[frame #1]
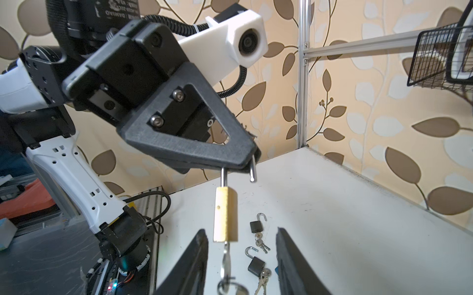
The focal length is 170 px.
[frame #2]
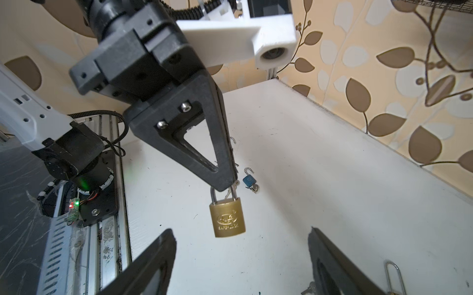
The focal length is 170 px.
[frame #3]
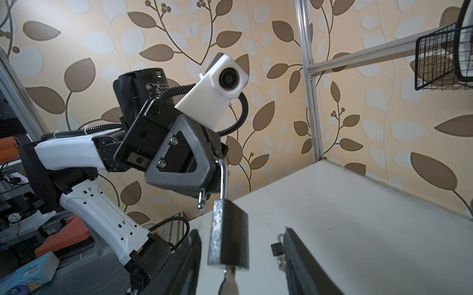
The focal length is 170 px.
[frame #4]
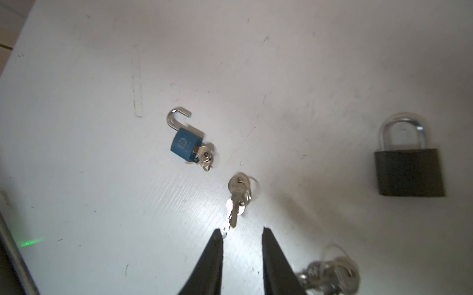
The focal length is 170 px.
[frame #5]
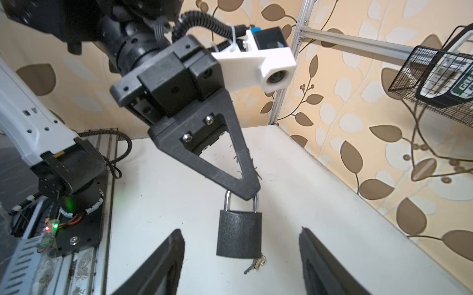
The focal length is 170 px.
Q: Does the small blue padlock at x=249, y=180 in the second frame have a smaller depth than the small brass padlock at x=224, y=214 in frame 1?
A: no
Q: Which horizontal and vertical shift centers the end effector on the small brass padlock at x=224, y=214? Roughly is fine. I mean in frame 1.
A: 1 centimeter left and 2 centimeters up
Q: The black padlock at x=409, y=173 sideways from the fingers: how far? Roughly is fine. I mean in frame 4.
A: 11 centimeters right
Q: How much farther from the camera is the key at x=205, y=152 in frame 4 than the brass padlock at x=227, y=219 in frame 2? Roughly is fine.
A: 3 centimeters
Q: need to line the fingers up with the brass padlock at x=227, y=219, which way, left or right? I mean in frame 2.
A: left
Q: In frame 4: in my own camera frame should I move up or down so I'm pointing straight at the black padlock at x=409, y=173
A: up
